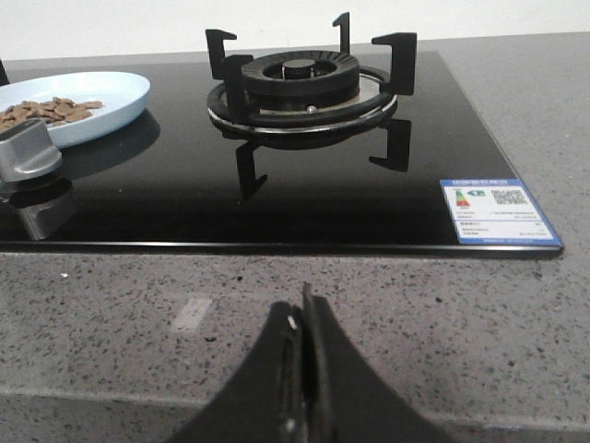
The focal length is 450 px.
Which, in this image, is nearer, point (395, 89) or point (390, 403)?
point (390, 403)

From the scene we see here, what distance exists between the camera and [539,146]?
0.33 metres

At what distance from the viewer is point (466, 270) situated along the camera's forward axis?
8.55 inches

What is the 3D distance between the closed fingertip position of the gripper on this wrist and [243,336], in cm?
8.0

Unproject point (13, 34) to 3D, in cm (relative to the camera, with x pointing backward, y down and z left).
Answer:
(-71.8, -27.6, 43.8)

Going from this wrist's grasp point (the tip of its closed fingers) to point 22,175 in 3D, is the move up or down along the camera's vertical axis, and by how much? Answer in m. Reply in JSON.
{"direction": "up", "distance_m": 0.054}

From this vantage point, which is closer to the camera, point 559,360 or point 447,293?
point 559,360

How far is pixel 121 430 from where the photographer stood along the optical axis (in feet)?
0.52

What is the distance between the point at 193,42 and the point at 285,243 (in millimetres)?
554

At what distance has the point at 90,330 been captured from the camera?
0.20 m

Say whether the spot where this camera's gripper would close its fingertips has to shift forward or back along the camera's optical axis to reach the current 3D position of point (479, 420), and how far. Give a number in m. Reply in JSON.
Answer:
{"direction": "forward", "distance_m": 0.036}

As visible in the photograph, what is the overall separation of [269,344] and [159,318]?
0.13 metres

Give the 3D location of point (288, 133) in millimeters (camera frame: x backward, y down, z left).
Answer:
(-362, -62, 3)

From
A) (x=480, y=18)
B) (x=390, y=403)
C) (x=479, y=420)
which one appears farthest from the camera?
(x=480, y=18)

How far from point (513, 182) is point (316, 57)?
0.24m

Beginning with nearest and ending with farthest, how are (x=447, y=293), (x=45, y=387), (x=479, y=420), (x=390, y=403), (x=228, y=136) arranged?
1. (x=390, y=403)
2. (x=479, y=420)
3. (x=45, y=387)
4. (x=447, y=293)
5. (x=228, y=136)

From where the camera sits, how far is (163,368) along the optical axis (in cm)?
17.9

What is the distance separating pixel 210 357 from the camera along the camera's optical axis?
0.18 meters

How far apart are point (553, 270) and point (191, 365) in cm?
16.8

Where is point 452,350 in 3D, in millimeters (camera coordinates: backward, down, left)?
(-177, 54, -62)

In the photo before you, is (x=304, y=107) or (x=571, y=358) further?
(x=304, y=107)

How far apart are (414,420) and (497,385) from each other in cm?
11.8

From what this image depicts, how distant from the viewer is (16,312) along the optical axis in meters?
0.21

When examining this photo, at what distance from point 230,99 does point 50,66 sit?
461 millimetres

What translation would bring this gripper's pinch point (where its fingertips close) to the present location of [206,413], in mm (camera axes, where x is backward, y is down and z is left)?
(49, -2, 16)

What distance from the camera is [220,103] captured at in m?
0.41

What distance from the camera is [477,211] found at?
0.25 meters
